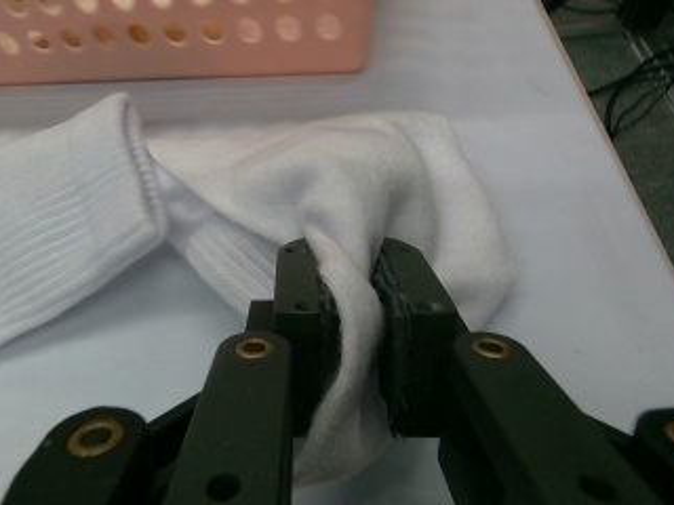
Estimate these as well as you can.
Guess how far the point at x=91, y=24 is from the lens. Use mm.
171 mm.
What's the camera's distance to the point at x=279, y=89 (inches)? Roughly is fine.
7 in.
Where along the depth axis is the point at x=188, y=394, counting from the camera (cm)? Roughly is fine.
12 cm.
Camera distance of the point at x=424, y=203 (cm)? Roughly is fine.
12 cm.
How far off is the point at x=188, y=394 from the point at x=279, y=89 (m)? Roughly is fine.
0.12 m.
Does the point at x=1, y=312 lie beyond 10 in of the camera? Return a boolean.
False
